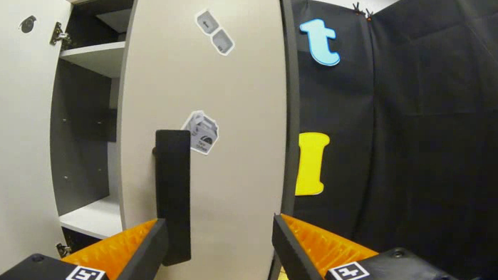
Distance of the spot at pixel (400, 175) relative to the spot at pixel (101, 75)?
A) 271 centimetres
B) 59 centimetres
C) 126 centimetres
D) 579 centimetres
C
Depth to the spot at pixel (72, 2), please.
A) 48 centimetres
B) 14 centimetres
C) 32 centimetres
D) 21 centimetres
C
Range to the spot at pixel (101, 75)?
A) 53 centimetres
B) 102 centimetres
A
How far away does the spot at pixel (311, 12) sit from the point where this was shot?
A) 51 centimetres
B) 111 centimetres
B
i need the depth for the spot at pixel (400, 175)
A) 89 centimetres
B) 160 centimetres
A
